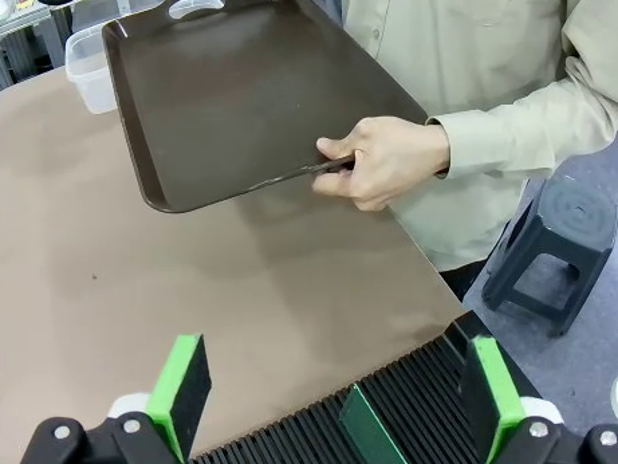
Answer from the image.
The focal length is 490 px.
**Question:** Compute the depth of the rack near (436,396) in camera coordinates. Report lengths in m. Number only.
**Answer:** 0.477

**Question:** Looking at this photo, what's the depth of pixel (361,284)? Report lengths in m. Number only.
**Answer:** 0.589

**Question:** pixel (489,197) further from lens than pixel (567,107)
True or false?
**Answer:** True.

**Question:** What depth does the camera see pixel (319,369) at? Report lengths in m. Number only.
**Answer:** 0.519

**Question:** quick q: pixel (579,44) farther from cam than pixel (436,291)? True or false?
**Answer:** False.

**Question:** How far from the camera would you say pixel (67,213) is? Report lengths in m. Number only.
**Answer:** 0.671

